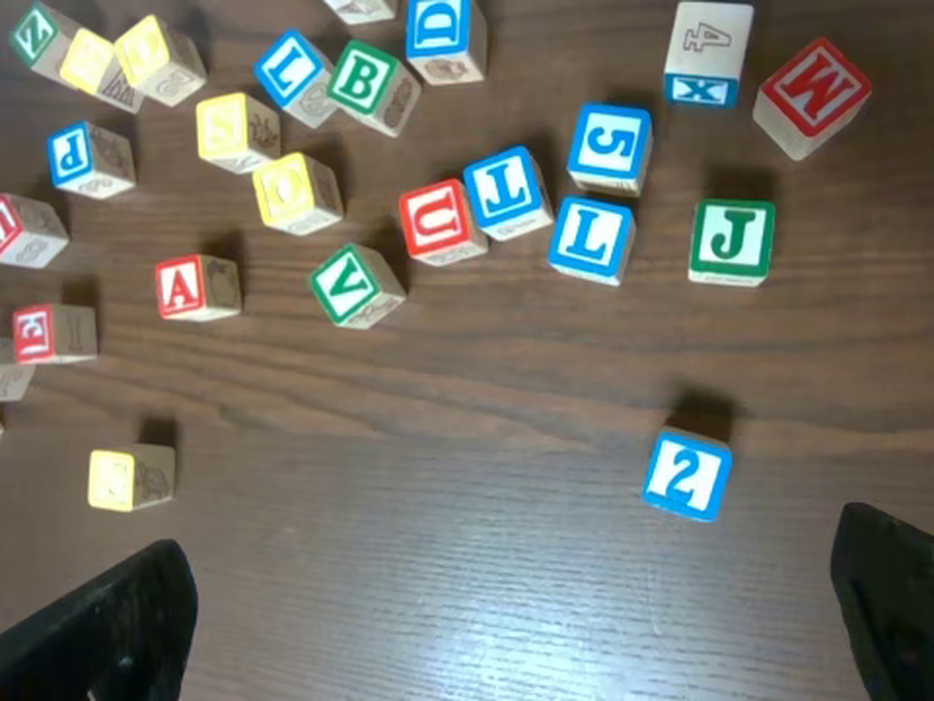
Suppose the yellow block at (90, 57) slid a tiny bit right within the picture. Would its on-screen distance from the yellow cube at (296, 184) grow? No
Gripper yanks the yellow cube at (296, 184) sideways, camera view: which way does it go, left or right? Right
Suppose the yellow block at (90, 57) was the goal and the gripper had been traveling to the left as the camera sees it. Has it stopped short or overshot? Stopped short
Rotate this image 180 degrees: would the yellow block at (90, 57) then appear higher than the yellow cube at (296, 184)? No
